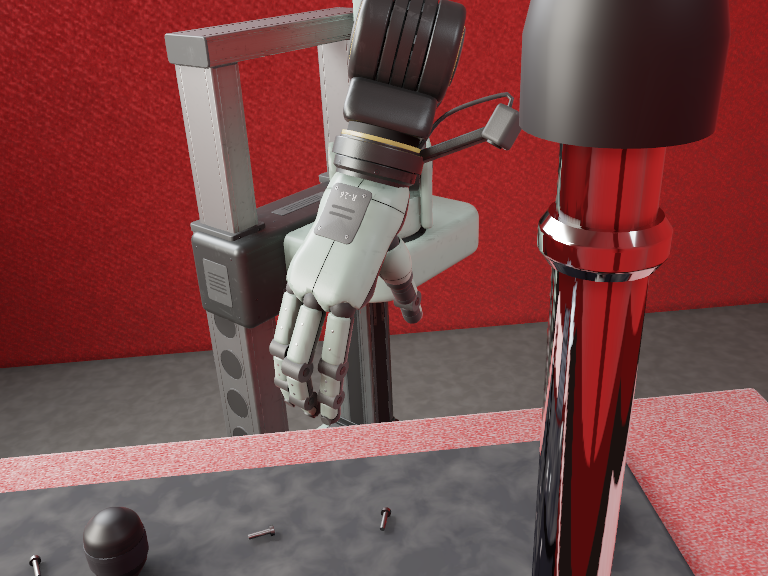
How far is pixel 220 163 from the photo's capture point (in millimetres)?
1283

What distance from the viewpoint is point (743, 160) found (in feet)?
8.774

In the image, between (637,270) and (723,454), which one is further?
(723,454)

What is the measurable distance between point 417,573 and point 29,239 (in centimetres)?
214.6

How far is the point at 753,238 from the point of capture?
2819 mm

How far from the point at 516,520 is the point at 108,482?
574 mm

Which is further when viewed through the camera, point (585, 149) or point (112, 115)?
point (112, 115)

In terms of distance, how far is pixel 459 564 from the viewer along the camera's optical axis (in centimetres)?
89.1

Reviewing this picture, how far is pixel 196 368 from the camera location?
2686 millimetres

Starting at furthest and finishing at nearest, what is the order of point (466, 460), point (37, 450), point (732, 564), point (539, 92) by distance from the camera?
point (37, 450), point (466, 460), point (732, 564), point (539, 92)

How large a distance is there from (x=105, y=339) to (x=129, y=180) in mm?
632

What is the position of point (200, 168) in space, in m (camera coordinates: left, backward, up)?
(0.330, -1.326, 0.215)

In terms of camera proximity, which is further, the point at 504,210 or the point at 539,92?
the point at 504,210

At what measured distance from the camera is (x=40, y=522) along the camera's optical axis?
3.231ft

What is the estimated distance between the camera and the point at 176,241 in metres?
2.596

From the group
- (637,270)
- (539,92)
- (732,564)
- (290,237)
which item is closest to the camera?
(539,92)

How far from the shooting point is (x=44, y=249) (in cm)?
256.2

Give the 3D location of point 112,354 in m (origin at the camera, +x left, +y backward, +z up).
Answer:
(1.018, -2.766, -0.249)

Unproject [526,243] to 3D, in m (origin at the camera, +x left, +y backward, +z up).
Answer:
(-0.528, -2.734, 0.165)

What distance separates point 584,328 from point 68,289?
261.5 centimetres

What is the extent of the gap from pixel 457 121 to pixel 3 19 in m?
1.451

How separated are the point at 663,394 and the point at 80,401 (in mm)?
1960

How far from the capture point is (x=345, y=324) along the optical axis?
49.5 cm
